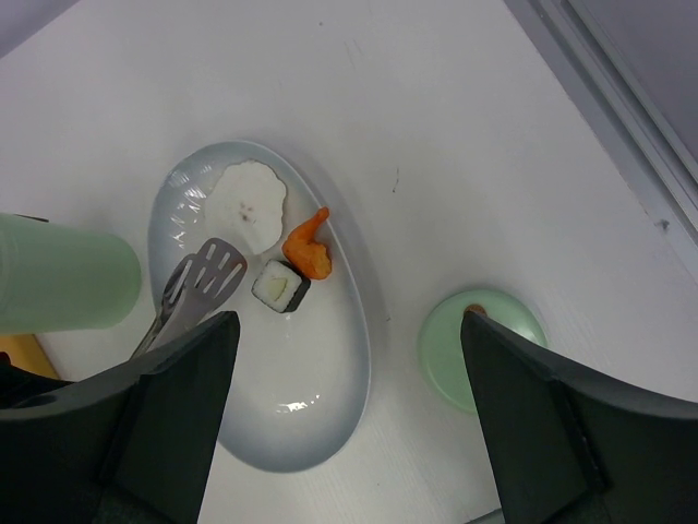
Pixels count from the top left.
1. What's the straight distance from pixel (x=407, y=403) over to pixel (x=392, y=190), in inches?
Around 7.8 inches, point to point.
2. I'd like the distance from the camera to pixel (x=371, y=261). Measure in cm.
Somewhere near 40.8 centimetres.
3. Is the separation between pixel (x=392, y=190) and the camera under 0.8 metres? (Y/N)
Y
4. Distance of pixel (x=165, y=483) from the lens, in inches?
3.6 inches, roughly.
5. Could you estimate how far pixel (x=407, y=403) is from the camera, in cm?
Approximately 38.9 centimetres.
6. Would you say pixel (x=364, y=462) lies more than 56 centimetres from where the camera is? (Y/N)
N
